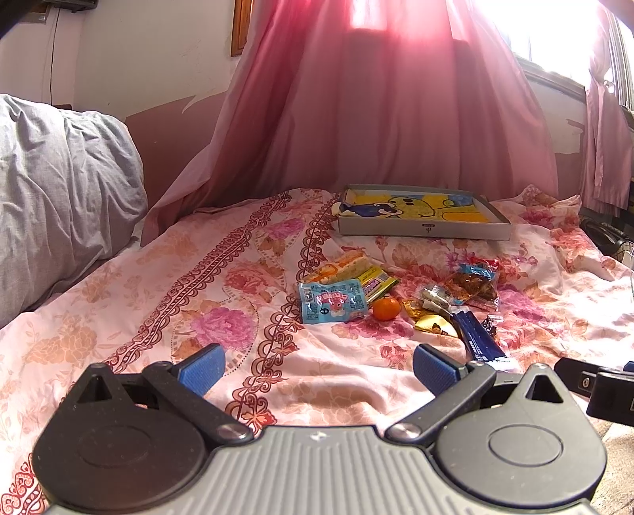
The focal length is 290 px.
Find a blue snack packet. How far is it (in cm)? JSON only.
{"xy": [340, 301], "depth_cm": 40.6}
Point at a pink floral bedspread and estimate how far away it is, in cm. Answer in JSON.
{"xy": [218, 277], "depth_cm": 46.5}
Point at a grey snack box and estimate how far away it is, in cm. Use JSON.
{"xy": [351, 226], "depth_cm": 54.1}
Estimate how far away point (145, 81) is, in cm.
83.3
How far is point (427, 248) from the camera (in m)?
0.51
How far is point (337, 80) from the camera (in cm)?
71.9
